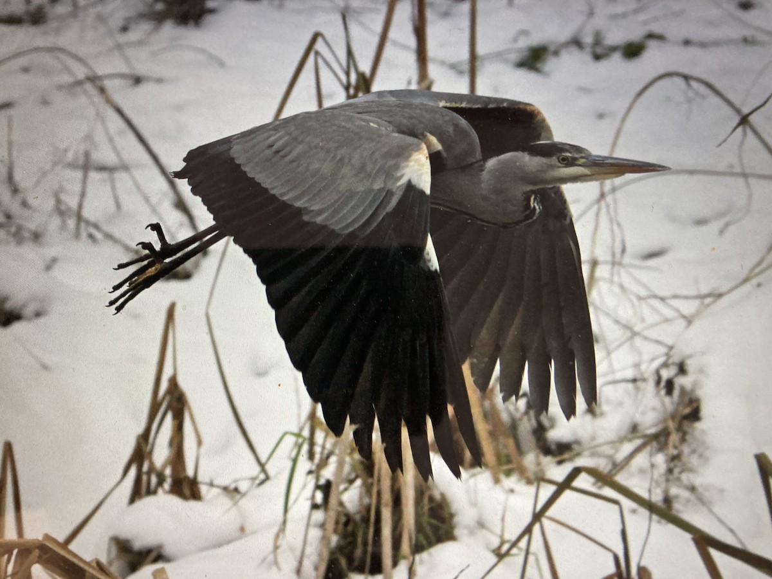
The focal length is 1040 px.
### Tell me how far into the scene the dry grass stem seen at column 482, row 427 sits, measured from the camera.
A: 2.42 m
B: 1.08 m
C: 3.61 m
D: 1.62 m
D: 1.62 m

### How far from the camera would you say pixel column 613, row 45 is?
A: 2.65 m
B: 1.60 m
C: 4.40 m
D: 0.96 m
B: 1.60 m

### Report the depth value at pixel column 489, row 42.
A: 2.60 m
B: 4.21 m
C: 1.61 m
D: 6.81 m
C: 1.61 m

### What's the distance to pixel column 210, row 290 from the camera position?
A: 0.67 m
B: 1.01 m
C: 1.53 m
C: 1.53 m

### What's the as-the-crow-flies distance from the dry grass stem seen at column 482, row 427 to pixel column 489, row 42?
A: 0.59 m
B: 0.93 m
A: 0.59 m

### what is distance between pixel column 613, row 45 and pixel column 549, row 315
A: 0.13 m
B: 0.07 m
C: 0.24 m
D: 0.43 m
D: 0.43 m

